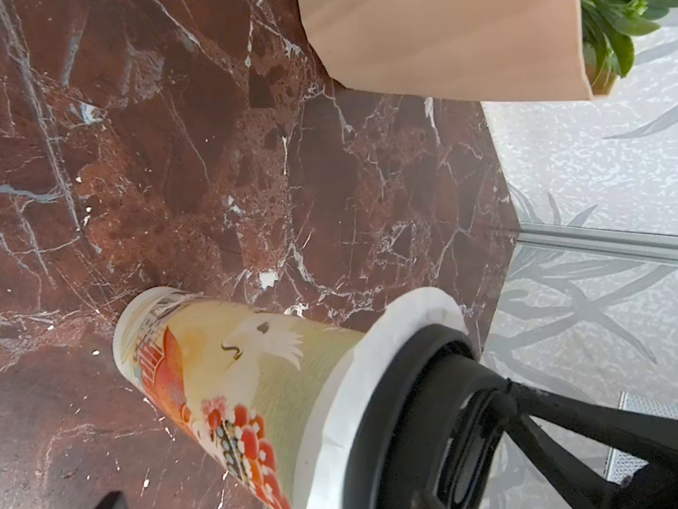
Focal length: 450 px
Question: Estimate how far from the lens the spot at pixel <10, 97> is. (in inches)
Answer: 7.3 inches

Question: Which one is closer up, the spot at pixel <42, 134> or the spot at pixel <304, 448>?
Answer: the spot at pixel <304, 448>

Question: please estimate depth for the spot at pixel <238, 283>
(in inches)
Answer: 12.7 inches

Question: Determine the distance from the spot at pixel <238, 283> to the spot at pixel <42, 134>. (in inches)
Answer: 6.3 inches

Question: Does the spot at pixel <430, 163> sit beyond the 9 inches mark from the camera? Yes or no?
Answer: yes

Question: Would the spot at pixel <246, 415> be more than 10 inches from the camera in this shot? Yes or no?
Answer: no

